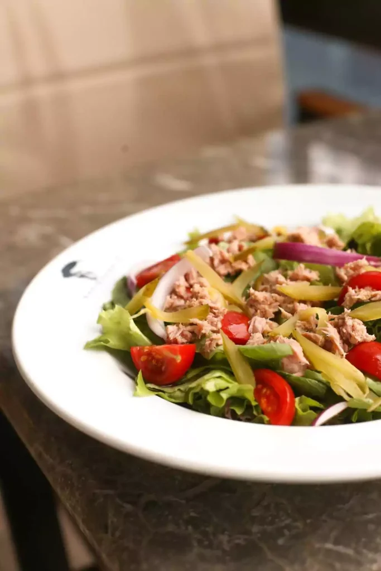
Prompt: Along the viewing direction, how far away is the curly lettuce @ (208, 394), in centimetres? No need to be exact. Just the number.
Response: 46

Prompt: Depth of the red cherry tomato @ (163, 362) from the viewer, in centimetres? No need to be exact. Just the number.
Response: 48

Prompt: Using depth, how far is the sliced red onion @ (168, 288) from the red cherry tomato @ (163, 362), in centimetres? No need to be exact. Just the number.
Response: 7

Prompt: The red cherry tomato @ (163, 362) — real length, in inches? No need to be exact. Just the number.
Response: 1

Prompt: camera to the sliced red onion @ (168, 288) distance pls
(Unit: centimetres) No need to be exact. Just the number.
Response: 54

